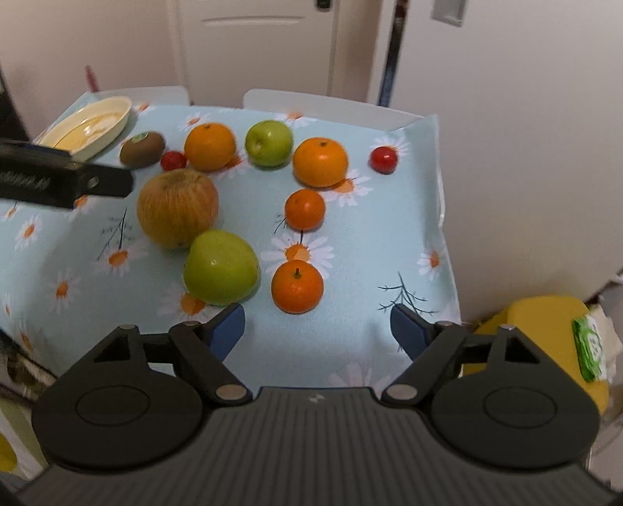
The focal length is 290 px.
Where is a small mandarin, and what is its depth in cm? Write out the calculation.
Pixel: (297, 286)
Endpoints: (271, 287), (324, 287)
Size in pixels = 324 - 271 = 53 px
Actual size ≈ 3.9 cm
Distance from the camera = focal length * actual size / size in pixels = 290 * 3.9 / 53 = 21.3 cm
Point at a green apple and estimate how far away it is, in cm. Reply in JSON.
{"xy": [221, 267], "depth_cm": 18.7}
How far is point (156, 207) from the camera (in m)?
0.200
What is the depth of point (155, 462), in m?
0.033
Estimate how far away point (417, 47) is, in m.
0.337
